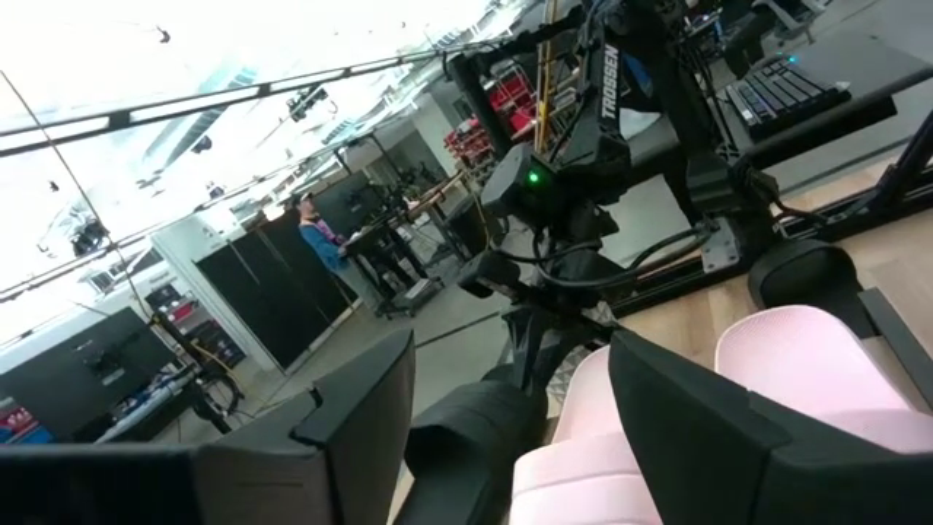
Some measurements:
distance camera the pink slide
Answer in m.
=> 0.27 metres.
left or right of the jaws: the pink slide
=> Right.
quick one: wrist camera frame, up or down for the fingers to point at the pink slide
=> Down.
